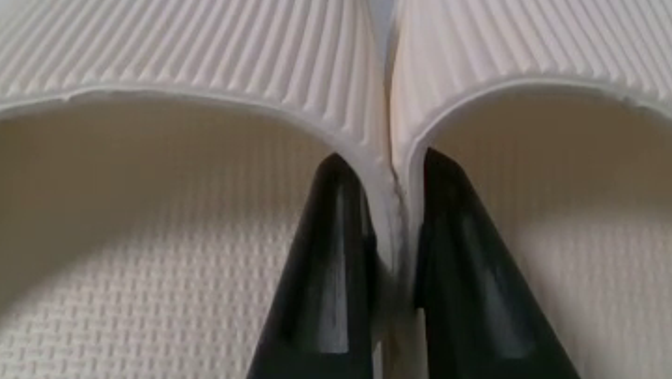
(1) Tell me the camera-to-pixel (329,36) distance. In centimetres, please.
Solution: Roughly 12.3 centimeters.
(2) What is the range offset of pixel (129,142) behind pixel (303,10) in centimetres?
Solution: Roughly 2.1 centimeters.
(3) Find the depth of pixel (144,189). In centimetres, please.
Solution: Roughly 14.5 centimeters.
